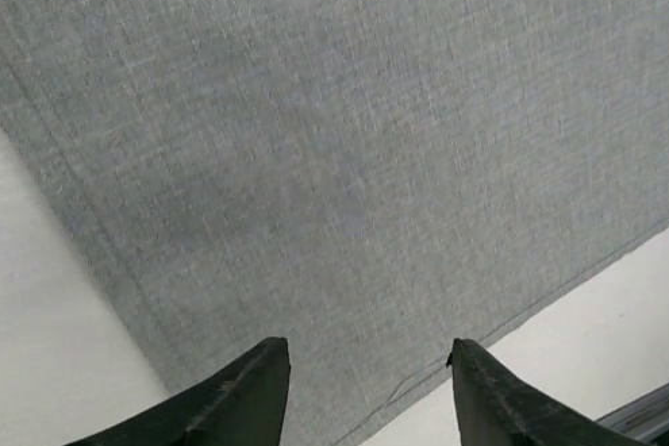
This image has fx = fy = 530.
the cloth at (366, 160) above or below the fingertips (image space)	above
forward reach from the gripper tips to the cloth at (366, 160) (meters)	0.089
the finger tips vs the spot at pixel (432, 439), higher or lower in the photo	higher
